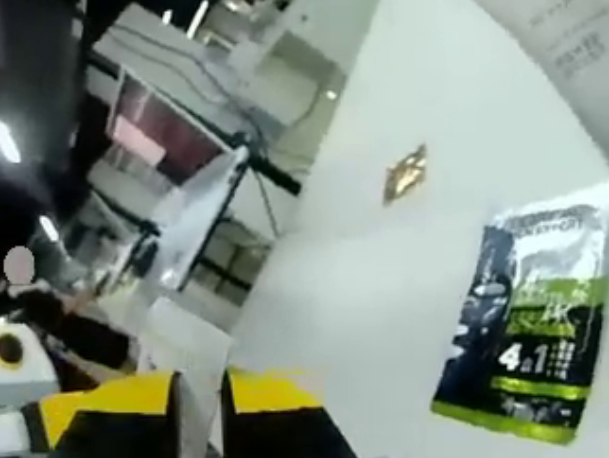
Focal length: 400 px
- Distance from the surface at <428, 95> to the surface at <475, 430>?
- Somewhere around 418 millimeters.
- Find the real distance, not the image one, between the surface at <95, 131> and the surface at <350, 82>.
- Around 5016 millimeters, point to point.
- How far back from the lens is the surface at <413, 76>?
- Approximately 576 millimeters.
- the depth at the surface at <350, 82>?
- 823 millimeters, roughly.
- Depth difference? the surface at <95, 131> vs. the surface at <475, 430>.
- I'd say 4567 millimeters.
